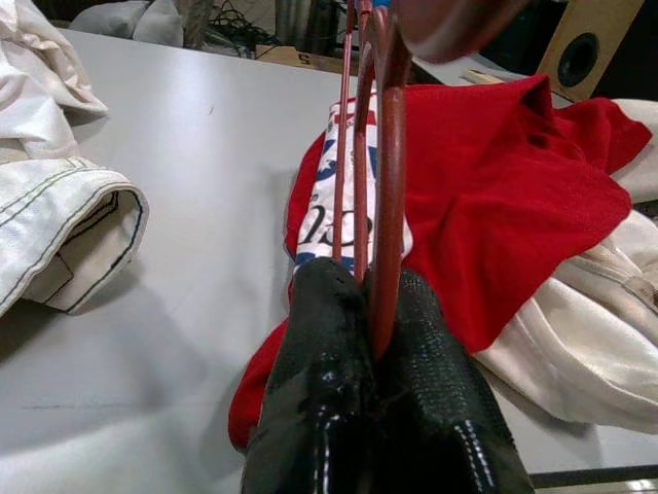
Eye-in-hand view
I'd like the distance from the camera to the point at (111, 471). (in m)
approx. 0.159 m
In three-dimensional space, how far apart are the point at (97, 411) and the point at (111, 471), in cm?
approx. 2.8 cm
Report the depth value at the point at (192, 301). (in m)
approx. 0.235 m
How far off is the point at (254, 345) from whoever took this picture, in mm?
approx. 220 mm
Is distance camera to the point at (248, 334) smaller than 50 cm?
yes
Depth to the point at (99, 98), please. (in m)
approx. 0.443 m
